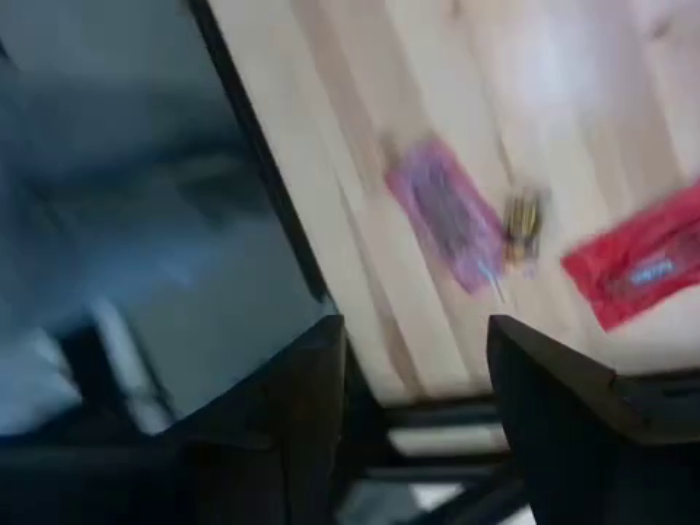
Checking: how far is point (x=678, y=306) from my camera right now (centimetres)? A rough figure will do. 28 centimetres
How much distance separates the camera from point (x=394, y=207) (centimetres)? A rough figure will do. 36 centimetres
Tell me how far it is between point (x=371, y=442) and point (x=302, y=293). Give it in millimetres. 144 millimetres
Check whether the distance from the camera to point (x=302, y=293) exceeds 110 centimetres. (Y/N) N
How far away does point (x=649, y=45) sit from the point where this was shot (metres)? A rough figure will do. 0.25 metres
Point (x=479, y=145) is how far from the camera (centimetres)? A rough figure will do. 31 centimetres
